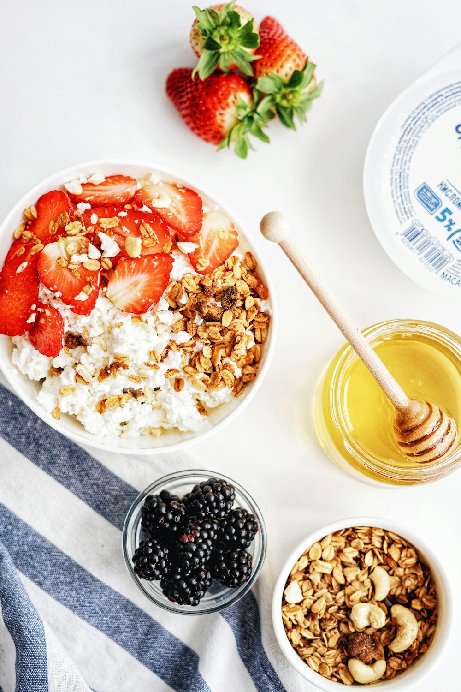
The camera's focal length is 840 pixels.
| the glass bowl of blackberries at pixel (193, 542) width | 0.077 m |
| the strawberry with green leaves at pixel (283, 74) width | 0.035 m |
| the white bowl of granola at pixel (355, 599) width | 0.101 m |
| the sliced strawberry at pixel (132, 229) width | 0.029 m |
